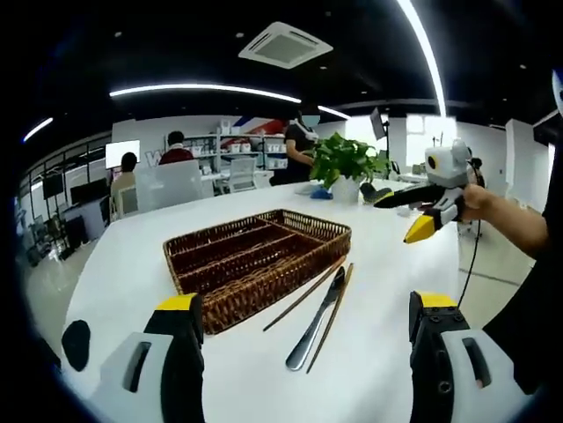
Query: depth from camera for pixel 157,256
[cm] No need to be exact. Say it as you would aloud.
Result: Thirty-five centimetres.
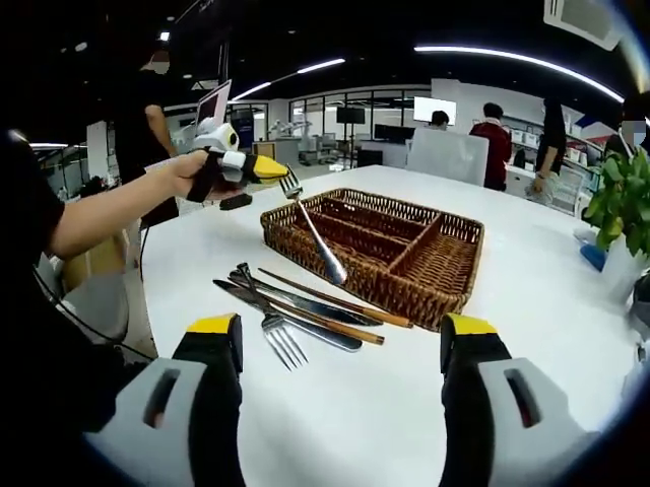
Query: depth from camera for pixel 478,223
[cm] No need to be exact. Say it as you would aloud.
Result: Thirty-four centimetres.
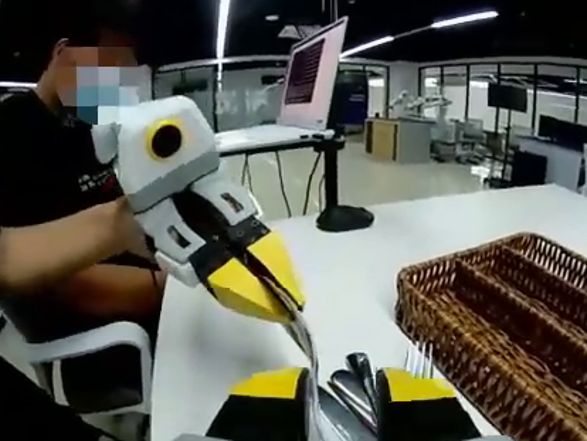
Query: depth from camera for pixel 179,414
[cm] No need to be exact. Say it as you would aloud.
Result: Nineteen centimetres.
